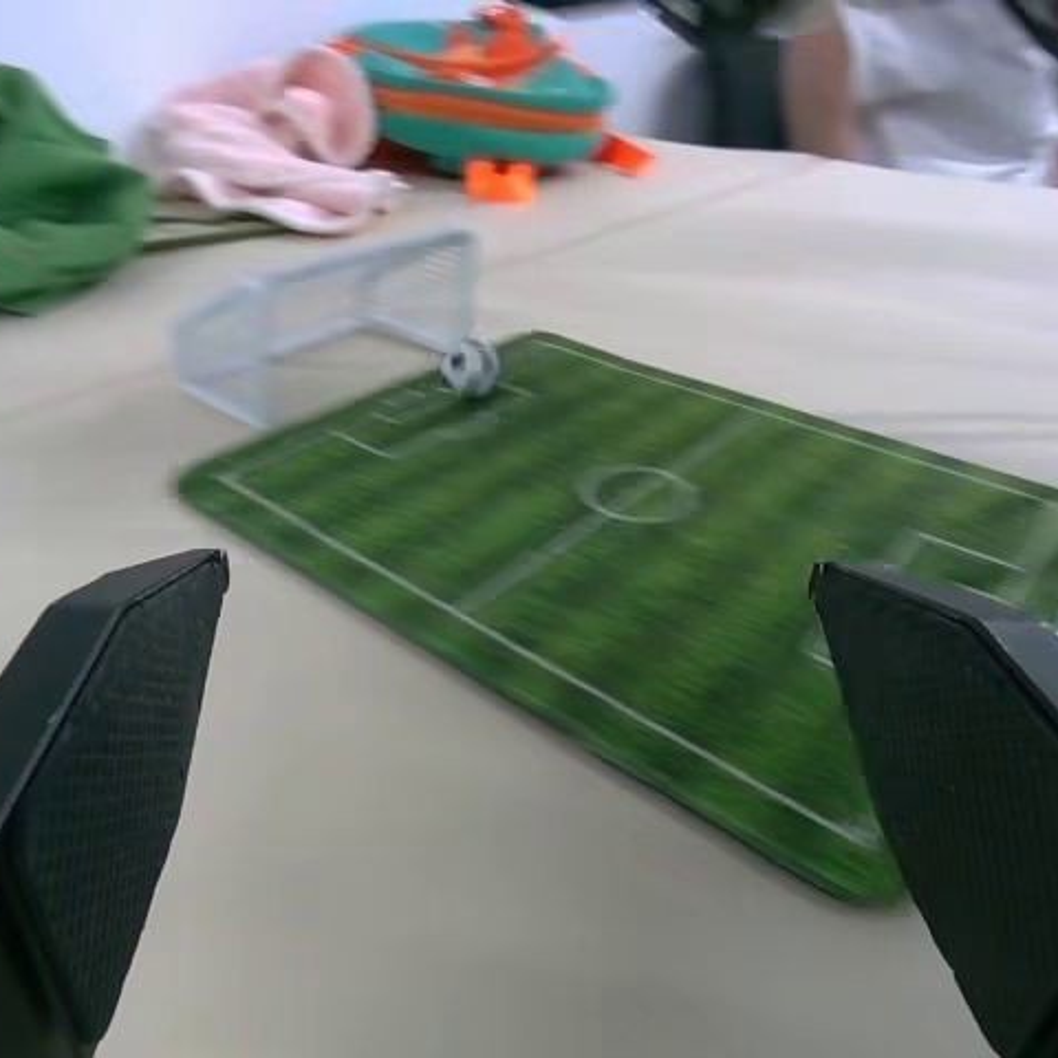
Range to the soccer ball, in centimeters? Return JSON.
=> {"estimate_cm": 34.5}
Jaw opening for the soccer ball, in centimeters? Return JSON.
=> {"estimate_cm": 2.4}
